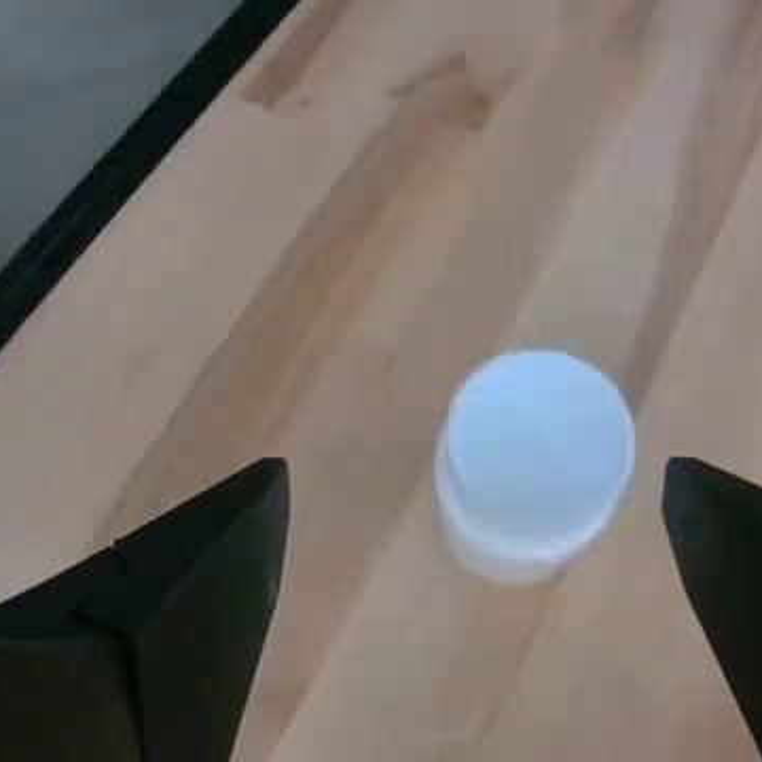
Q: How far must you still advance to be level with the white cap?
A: 23 mm
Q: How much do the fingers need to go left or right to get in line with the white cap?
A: right by 10 mm
